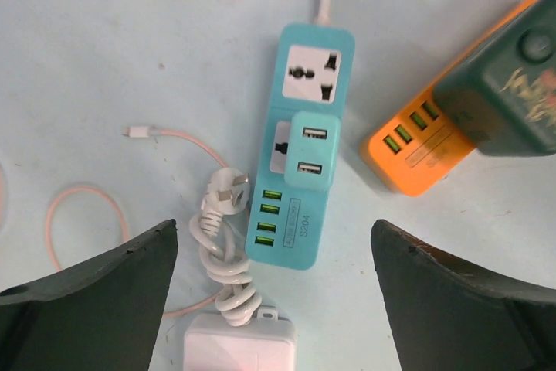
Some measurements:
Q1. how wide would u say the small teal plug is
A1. 2.4 centimetres

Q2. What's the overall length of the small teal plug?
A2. 3.9 centimetres

